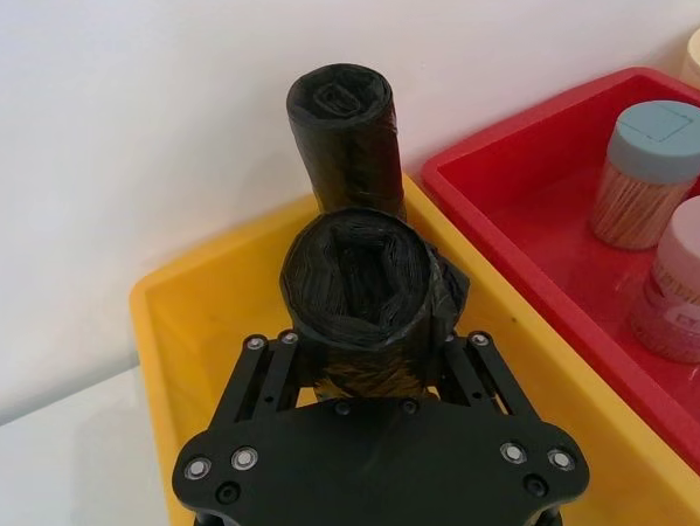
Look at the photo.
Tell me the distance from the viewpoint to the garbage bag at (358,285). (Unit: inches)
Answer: About 5.2 in.
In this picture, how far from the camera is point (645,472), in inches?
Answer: Looks like 6.7 in.
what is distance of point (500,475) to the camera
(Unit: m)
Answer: The camera is 0.099 m from point (500,475).
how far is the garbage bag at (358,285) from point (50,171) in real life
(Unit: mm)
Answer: approx 184 mm
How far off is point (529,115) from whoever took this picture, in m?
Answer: It's about 0.307 m away.
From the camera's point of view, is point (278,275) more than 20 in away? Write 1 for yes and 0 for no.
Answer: 0
